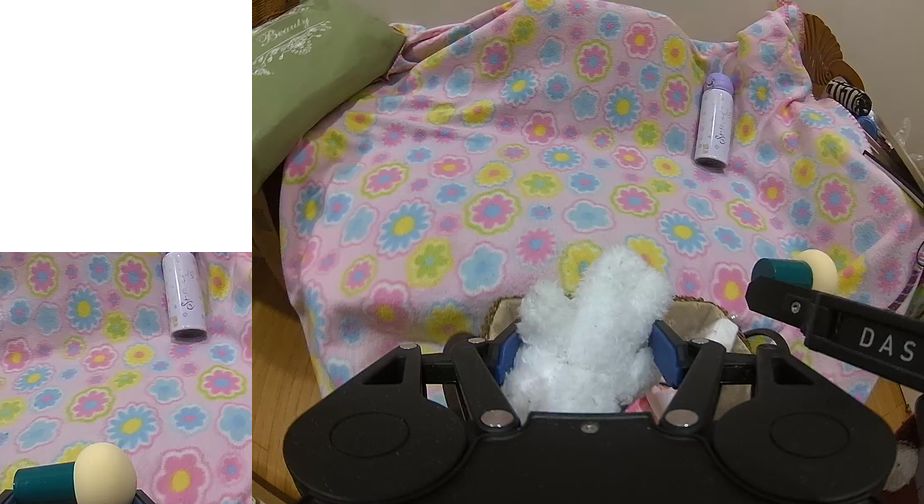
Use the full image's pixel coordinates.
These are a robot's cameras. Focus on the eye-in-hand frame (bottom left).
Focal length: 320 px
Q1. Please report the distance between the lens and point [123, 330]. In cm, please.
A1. 57.6 centimetres

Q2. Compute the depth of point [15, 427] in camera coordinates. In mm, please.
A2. 416 millimetres

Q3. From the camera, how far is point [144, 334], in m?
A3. 0.574 metres

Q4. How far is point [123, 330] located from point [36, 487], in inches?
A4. 18.5 inches

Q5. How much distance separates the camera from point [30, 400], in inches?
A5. 18.6 inches

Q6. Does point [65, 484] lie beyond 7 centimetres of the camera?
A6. yes

